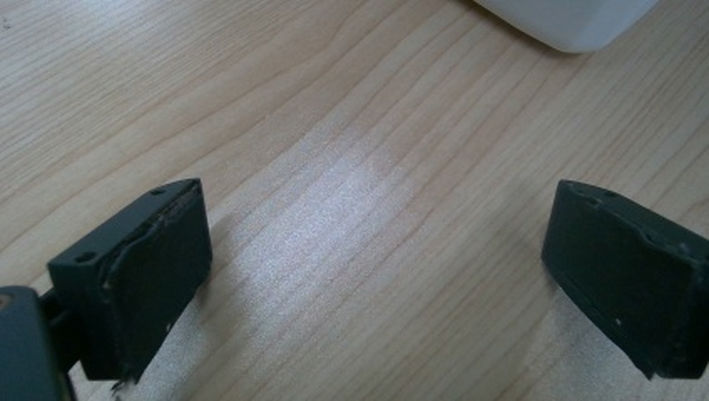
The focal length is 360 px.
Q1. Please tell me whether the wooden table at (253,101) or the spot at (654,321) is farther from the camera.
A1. The wooden table at (253,101).

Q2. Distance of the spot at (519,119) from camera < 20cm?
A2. Yes.

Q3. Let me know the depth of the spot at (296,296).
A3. Approx. 9.6cm.

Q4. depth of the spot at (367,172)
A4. Approx. 11.0cm.

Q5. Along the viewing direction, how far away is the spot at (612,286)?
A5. Approx. 7.1cm.

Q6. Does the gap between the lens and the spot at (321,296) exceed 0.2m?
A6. No.

